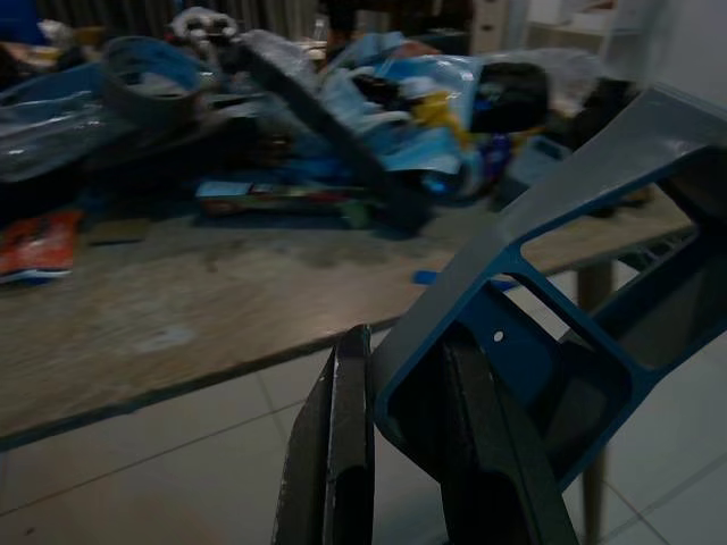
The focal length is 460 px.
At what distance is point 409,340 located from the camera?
89 mm

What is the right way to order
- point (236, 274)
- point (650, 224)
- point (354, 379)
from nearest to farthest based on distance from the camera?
point (354, 379), point (236, 274), point (650, 224)

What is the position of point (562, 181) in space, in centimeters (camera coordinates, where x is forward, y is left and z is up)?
(9.1, -3.9, 1.7)

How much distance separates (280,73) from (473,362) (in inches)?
14.80

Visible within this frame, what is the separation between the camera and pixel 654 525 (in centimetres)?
90.6

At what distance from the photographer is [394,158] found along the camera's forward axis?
375 millimetres

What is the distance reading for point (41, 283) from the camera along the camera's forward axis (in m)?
0.328

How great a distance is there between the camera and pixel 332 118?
0.376 m

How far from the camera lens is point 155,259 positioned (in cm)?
35.2

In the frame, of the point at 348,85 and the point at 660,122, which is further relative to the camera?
the point at 348,85

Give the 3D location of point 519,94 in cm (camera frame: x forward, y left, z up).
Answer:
(41.4, -14.0, 15.2)

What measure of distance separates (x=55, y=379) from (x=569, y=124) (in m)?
0.434

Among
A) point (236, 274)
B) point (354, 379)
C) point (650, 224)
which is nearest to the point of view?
point (354, 379)

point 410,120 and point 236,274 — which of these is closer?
point 236,274

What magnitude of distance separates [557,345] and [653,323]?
21 mm

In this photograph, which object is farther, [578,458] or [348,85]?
[348,85]

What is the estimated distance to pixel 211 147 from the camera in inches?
14.81

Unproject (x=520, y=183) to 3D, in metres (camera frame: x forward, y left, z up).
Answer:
(0.383, -0.130, 0.068)

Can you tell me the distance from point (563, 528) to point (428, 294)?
0.046m

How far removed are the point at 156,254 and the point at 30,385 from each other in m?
0.132

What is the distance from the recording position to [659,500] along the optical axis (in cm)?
94.8

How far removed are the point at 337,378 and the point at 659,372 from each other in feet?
0.215

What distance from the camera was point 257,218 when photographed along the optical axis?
39.9cm
